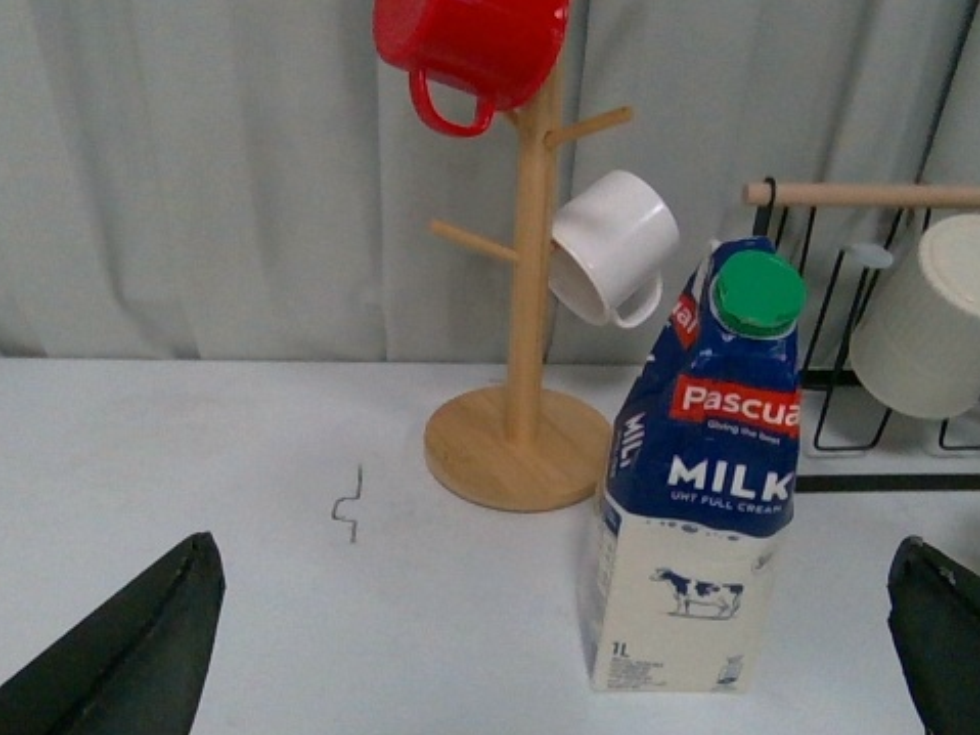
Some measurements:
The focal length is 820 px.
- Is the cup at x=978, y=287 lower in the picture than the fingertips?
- No.
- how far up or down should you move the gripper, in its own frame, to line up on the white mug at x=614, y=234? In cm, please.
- The up/down move of the end effector in its own frame that lines it up with the white mug at x=614, y=234 is 9.7 cm down.
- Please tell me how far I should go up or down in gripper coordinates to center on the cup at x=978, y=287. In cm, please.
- The TCP, moving up or down in gripper coordinates to center on the cup at x=978, y=287, needs to go 10.4 cm down.
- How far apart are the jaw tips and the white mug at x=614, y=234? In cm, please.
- Around 38.6 cm, I'd say.
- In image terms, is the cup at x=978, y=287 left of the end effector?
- no
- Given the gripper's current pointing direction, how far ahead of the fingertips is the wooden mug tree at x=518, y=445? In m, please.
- Approximately 0.356 m.
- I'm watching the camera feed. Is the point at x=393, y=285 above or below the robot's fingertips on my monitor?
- In the picture, the point at x=393, y=285 is above the robot's fingertips.
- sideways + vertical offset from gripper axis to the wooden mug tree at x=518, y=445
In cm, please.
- It's 2.5 cm to the right and 23.7 cm down.
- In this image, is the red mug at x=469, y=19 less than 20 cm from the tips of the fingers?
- no
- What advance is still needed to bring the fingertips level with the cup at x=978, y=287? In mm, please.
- The cup at x=978, y=287: 308 mm.
